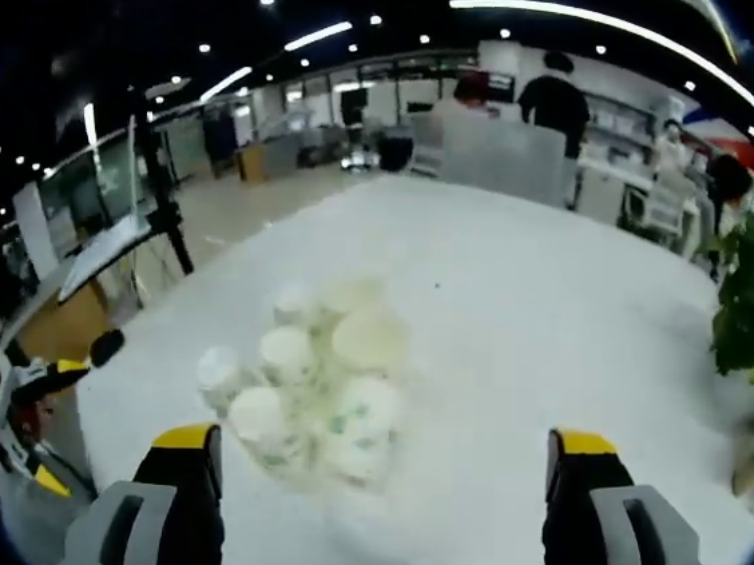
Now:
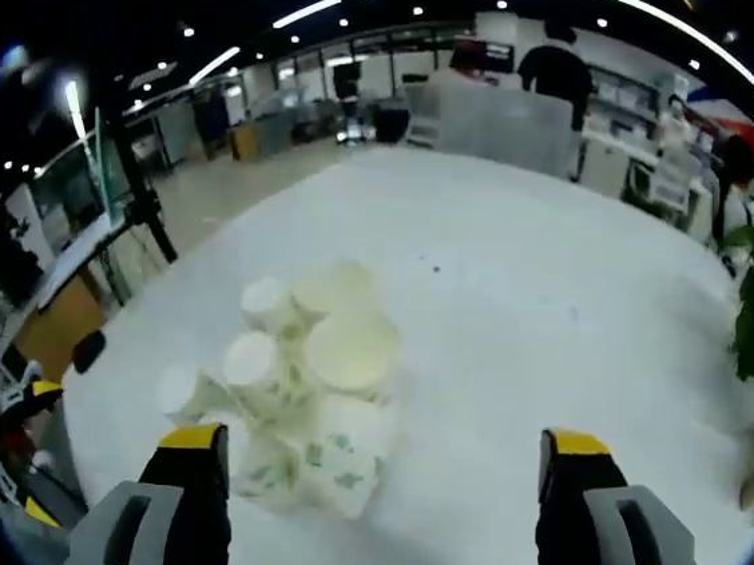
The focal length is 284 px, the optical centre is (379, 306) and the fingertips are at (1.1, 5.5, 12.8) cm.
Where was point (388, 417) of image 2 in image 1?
[397, 409]
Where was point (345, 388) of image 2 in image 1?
[364, 371]
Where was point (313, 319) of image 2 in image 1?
[335, 320]
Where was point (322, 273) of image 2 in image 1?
[337, 286]
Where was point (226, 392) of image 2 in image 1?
[255, 376]
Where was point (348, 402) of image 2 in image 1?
[365, 386]
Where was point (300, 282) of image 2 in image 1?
[318, 292]
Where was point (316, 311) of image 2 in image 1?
[338, 312]
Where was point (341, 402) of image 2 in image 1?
[359, 386]
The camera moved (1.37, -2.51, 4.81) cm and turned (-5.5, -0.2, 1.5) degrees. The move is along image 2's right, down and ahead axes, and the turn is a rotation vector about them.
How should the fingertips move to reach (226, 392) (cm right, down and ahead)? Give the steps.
Match in image 1: (255, 376)
Lens distortion: too large to triangulate
Depth by eye ≈ 19.3 cm
Right of the camera ≈ -12.1 cm
Down from the camera ≈ 6.8 cm
From the fingertips = (right, down, depth) − fingertips = (-12.1, 6.8, 19.3) − (1.1, 5.5, 12.8) = (-13.2, 1.3, 6.5) cm
Between the fingers? no
